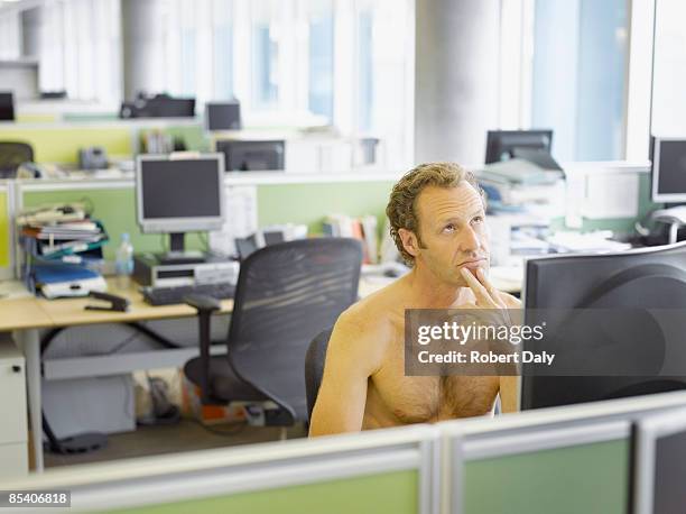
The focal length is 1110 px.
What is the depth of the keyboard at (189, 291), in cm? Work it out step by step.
Opposite edges: (143, 297), (234, 291)
Actual size ≈ 33.2 cm
Apparent size = √((234 - 143)² + (297 - 291)²) = 91 px
Distance from the camera = focal length · actual size / apparent size = 1110 · 33.2 / 91 = 405.0 cm
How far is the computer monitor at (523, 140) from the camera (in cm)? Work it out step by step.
Opposite edges: (485, 147), (551, 146)
Actual size ≈ 32.0 cm
Apparent size = √((551 - 485)² + (147 - 146)²) = 66 px
Distance from the camera = focal length · actual size / apparent size = 1110 · 32.0 / 66 = 538.2 cm
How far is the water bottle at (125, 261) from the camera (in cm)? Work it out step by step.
Opposite edges: (124, 232), (123, 289)
Actual size ≈ 22.5 cm
Apparent size = √((124 - 123)² + (289 - 232)²) = 57 px
Distance from the camera = focal length · actual size / apparent size = 1110 · 22.5 / 57 = 438.2 cm
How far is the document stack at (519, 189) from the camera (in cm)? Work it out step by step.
Opposite edges: (474, 173), (564, 184)
Actual size ≈ 38.8 cm
Apparent size = √((564 - 474)² + (184 - 173)²) = 91 px
Distance from the camera = focal length · actual size / apparent size = 1110 · 38.8 / 91 = 473.3 cm
